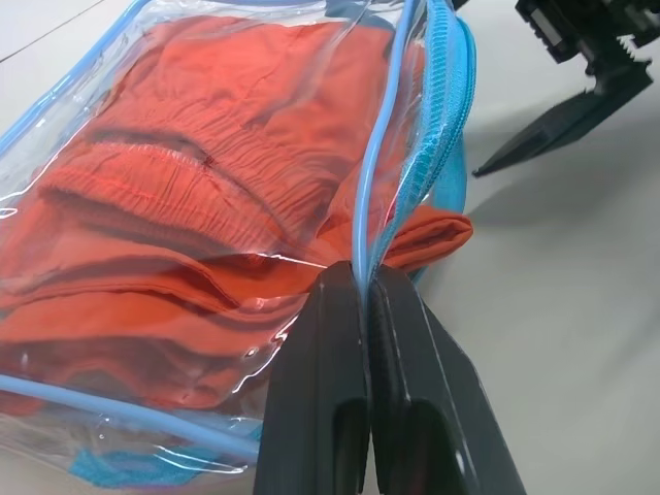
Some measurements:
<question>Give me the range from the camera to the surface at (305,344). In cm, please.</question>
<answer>6.5 cm.</answer>
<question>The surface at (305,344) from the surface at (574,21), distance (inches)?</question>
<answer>7.5 in.</answer>
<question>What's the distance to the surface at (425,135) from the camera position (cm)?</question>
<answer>10.2 cm.</answer>
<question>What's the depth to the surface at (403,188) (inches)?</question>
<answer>3.8 in.</answer>
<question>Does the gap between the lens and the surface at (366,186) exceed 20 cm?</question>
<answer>No.</answer>
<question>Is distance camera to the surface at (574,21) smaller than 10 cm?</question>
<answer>No.</answer>
